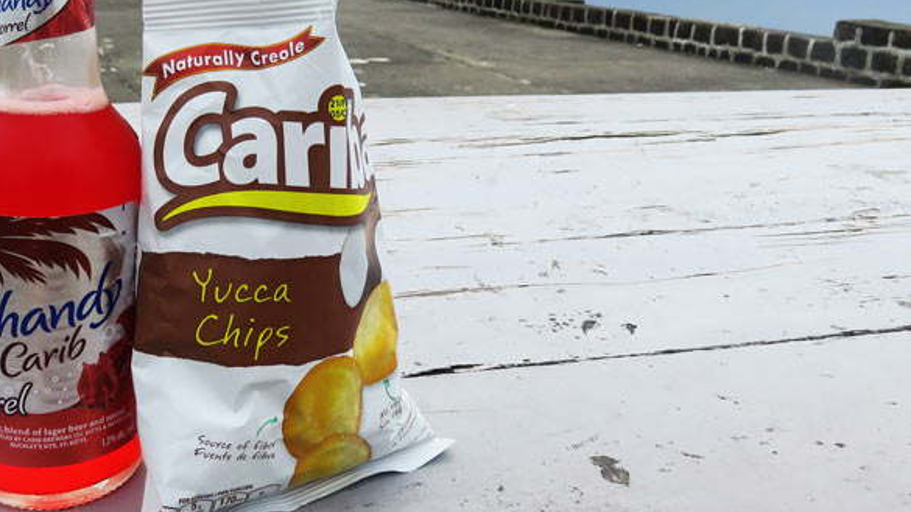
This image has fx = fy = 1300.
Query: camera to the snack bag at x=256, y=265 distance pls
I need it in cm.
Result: 41.6
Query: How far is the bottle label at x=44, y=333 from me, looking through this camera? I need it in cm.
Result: 41.5
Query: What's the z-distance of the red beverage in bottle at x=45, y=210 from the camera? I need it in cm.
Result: 41.1
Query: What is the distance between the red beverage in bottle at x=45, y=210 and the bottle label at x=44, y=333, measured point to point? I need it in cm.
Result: 4.0
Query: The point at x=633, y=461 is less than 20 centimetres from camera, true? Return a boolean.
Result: False
